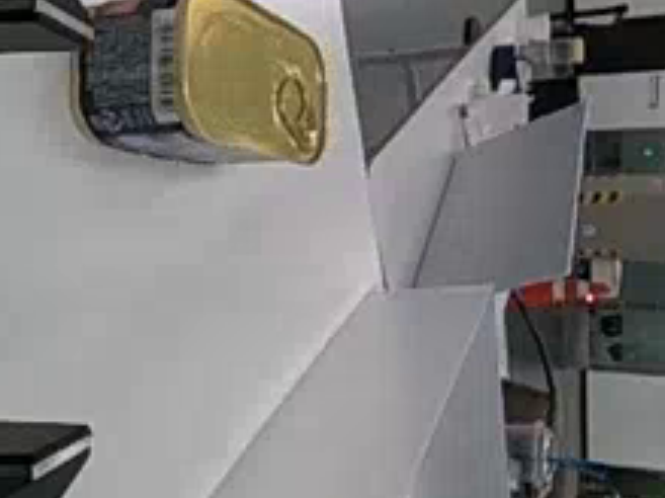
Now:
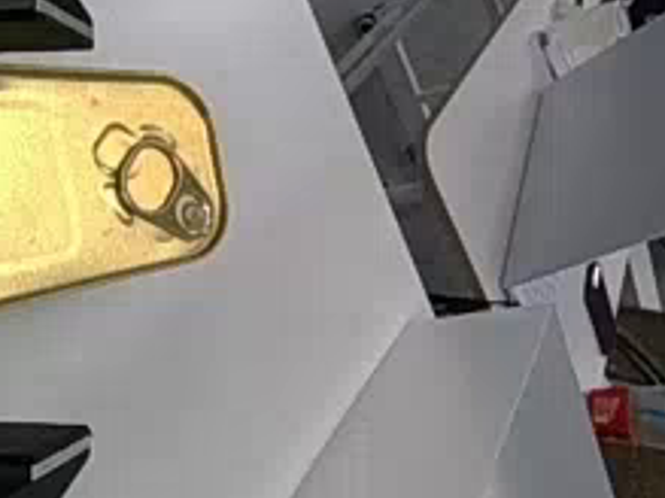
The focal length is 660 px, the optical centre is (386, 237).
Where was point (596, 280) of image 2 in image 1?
hidden
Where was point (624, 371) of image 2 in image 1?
hidden
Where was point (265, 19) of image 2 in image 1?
[318, 26]
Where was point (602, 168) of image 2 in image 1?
[504, 223]
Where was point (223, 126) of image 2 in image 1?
hidden
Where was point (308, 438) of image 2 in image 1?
[301, 353]
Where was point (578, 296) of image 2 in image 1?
hidden
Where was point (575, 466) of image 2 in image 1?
[481, 430]
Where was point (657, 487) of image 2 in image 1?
out of view
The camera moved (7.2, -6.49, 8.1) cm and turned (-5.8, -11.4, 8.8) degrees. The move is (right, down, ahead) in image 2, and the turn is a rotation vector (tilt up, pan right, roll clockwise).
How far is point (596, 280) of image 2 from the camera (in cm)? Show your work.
Same point in image 1: hidden, so can't triangulate
Depth by eye: about 108.1 cm
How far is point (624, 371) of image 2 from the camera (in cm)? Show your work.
Same point in image 1: hidden, so can't triangulate
Depth by eye: about 153.9 cm
